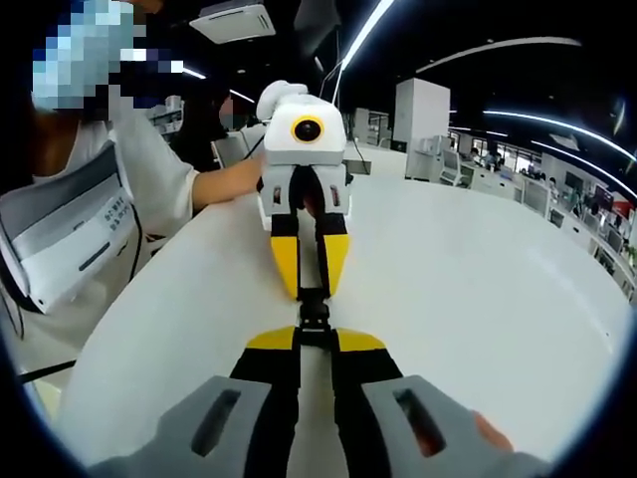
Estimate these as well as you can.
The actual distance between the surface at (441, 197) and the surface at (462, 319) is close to 0.45 metres.
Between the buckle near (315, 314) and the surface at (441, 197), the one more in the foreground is the buckle near (315, 314).
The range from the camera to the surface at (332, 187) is 0.19 metres.
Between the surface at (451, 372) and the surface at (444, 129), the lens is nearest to the surface at (451, 372).
